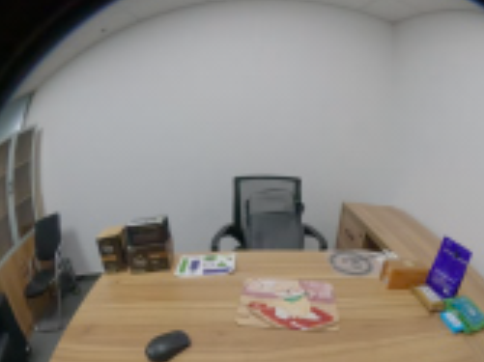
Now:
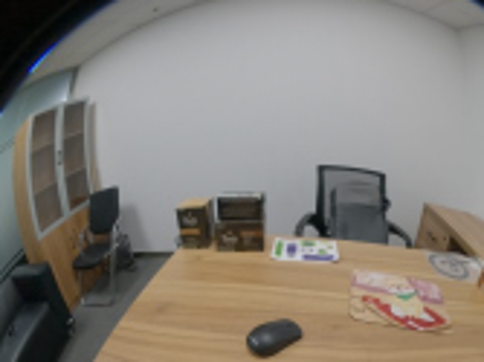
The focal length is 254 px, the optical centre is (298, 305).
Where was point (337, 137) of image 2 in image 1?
[256, 147]
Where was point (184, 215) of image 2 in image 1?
[103, 244]
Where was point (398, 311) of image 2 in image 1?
[282, 313]
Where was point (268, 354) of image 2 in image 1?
[162, 361]
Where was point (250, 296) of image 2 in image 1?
[154, 313]
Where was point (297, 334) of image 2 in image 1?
[185, 343]
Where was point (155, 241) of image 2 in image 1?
[93, 263]
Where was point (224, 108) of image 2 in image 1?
[151, 128]
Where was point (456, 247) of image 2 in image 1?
[370, 243]
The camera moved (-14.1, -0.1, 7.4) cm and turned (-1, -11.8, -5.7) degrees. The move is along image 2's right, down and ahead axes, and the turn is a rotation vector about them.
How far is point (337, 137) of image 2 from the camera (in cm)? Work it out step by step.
Same point in image 1: (256, 147)
Lens distortion: too large to triangulate
Depth by eye ≈ 146.4 cm
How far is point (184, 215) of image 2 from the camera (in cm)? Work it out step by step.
Same point in image 1: (103, 244)
Lens distortion: too large to triangulate
Depth by eye ≈ 67.5 cm
